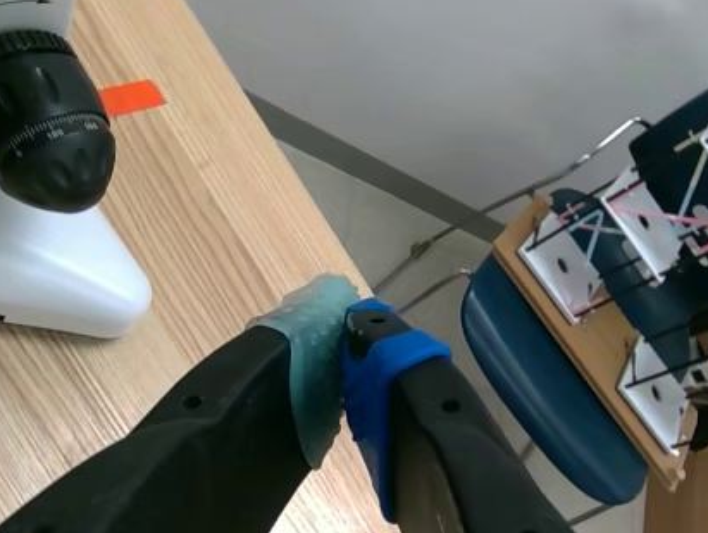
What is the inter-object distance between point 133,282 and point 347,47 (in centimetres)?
103.9

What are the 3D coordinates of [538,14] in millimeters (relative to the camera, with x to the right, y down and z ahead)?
(317, -432, 1163)

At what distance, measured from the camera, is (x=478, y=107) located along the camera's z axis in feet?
4.491

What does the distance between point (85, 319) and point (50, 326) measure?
1.8 centimetres

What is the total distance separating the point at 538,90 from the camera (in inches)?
51.12

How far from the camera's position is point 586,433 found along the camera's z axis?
1019mm

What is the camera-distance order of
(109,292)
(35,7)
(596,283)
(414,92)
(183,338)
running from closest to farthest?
1. (35,7)
2. (109,292)
3. (183,338)
4. (596,283)
5. (414,92)

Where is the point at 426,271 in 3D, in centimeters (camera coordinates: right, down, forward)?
(17.5, 1.4, 162.4)

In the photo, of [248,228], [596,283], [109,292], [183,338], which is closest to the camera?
[109,292]

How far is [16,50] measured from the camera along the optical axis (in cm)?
26.0

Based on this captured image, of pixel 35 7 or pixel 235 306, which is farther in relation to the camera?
pixel 235 306

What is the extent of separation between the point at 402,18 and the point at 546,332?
2.010ft

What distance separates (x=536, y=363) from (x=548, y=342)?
5.3cm

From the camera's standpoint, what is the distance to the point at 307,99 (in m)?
1.437

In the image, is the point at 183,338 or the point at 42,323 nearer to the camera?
the point at 42,323

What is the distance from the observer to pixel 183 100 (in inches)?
19.04

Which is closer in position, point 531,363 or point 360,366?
point 360,366

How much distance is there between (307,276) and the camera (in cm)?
47.9

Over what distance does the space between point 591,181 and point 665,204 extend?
37.9cm

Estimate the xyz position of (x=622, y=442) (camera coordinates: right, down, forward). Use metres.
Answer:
(0.440, 0.288, 1.059)

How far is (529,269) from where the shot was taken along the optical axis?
1.062 meters

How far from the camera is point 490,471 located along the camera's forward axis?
0.246 ft

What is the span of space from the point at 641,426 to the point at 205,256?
0.877m
